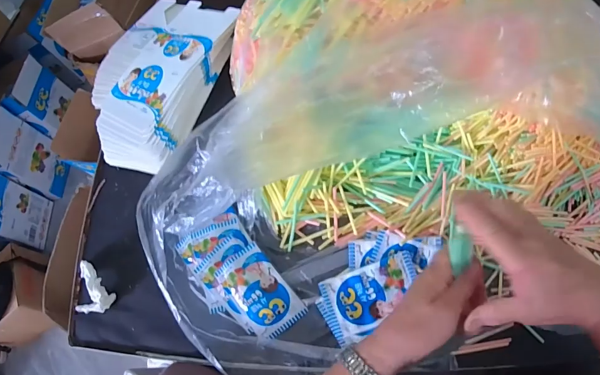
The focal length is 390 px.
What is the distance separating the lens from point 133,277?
0.503m

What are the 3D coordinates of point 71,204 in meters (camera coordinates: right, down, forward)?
(-0.619, 0.026, 0.908)

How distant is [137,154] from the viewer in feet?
1.840

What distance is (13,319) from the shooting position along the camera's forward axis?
96.2 centimetres

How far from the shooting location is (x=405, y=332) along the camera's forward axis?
0.929ft

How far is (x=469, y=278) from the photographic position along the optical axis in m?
0.303

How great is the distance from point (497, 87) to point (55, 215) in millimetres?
1621

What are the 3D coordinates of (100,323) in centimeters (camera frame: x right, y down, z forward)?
(-29.7, 18.8, 48.2)

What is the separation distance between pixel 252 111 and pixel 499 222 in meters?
0.277

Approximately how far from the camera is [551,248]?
0.241m

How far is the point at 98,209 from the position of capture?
56.0 cm

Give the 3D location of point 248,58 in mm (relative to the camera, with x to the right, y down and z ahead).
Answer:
(-68, -171, 483)

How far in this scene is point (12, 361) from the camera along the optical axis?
1.164m

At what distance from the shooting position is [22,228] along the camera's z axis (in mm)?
1233

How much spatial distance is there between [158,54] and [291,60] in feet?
1.002
